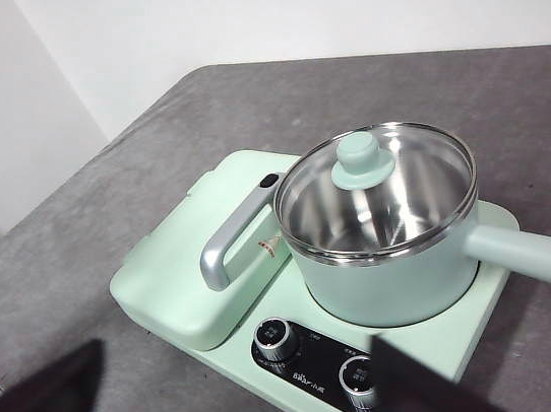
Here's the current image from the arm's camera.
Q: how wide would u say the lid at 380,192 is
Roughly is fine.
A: 153 mm
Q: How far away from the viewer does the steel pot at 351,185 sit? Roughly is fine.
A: 365 mm
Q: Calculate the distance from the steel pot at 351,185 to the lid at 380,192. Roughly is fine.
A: 23 mm
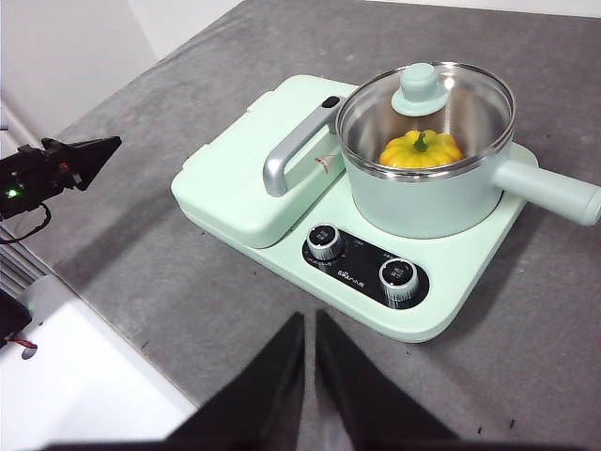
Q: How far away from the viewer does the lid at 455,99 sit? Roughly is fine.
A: 409 mm
